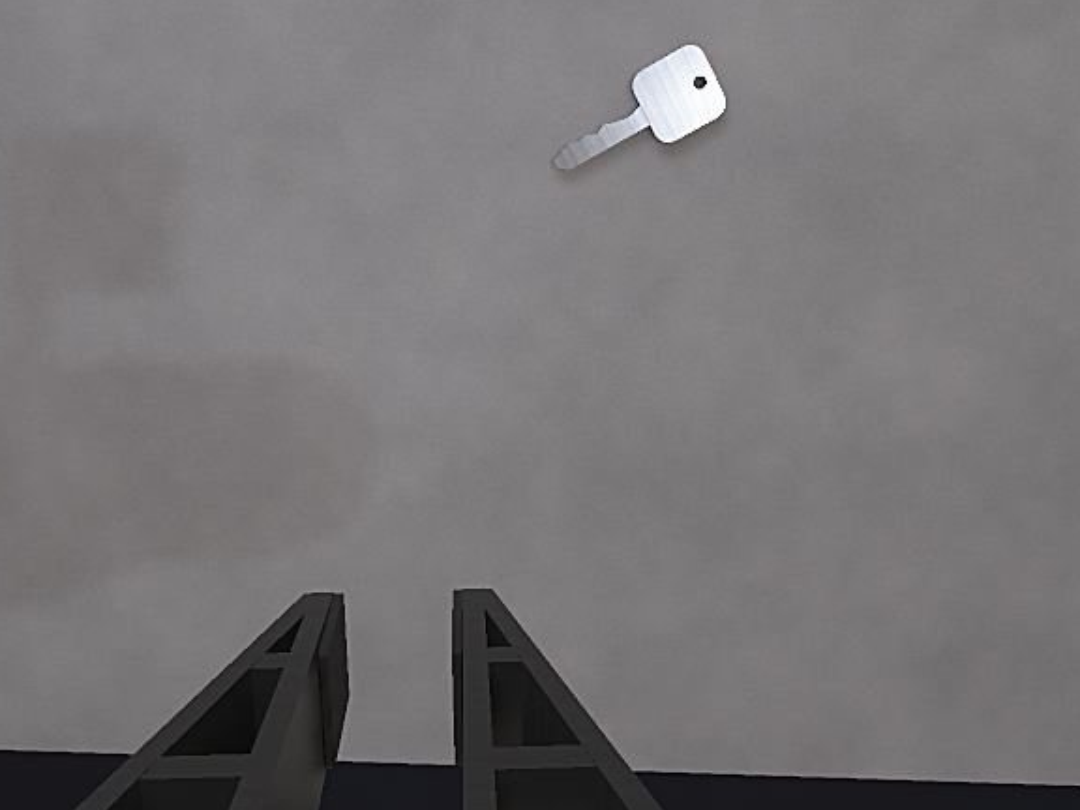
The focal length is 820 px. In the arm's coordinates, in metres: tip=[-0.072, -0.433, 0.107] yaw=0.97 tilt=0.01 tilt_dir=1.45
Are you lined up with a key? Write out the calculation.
Key: at (659, 105)
Going straight down, the gripper lands at: (430, 372)
Gap right in the image ~ 0.070 m
Gap up in the image ~ 0.080 m
Image right, in the arm's axes = (cos(yaw), sin(yaw)) = (cos(0.97), sin(0.97)) = (0.565, 0.825)
Image up, in the arm's axes = (-sin(yaw), cos(yaw)) = (-0.825, 0.565)
Move = gap right * image right + gap up * image up = 0.070 * (0.565, 0.825) + 0.080 * (-0.825, 0.565) = (-0.026, 0.103) m
Goal = tip + move = (-0.072, -0.433) + (-0.026, 0.103) = (-0.098, -0.330) m
Length of the move = sqrt((-0.026)**2 + 0.103**2) = 0.106 m
Lined up (within 0.02 m)? 0.106 >= 0.02, so no
